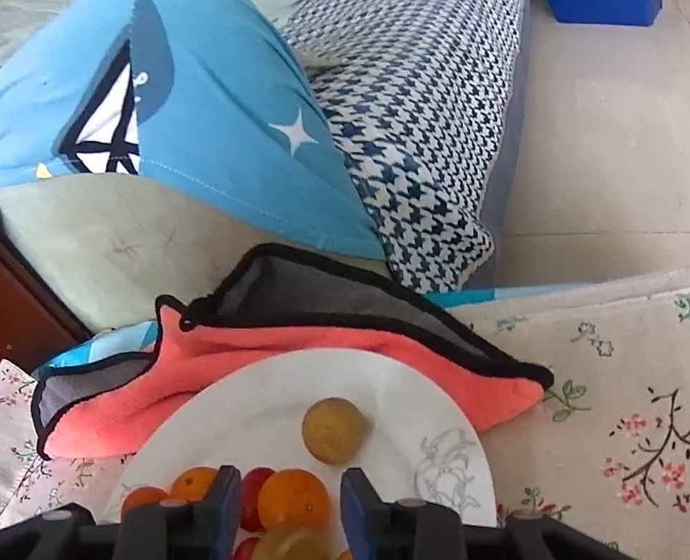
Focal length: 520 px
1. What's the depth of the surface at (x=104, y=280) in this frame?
Maybe 41.8 cm.
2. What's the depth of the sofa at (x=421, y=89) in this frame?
Maybe 50.3 cm.
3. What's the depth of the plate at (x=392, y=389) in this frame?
Maybe 23.9 cm.
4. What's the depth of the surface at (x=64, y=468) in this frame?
Maybe 31.8 cm.
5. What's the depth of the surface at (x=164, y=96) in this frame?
Maybe 26.7 cm.
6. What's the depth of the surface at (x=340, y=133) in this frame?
Maybe 36.5 cm.
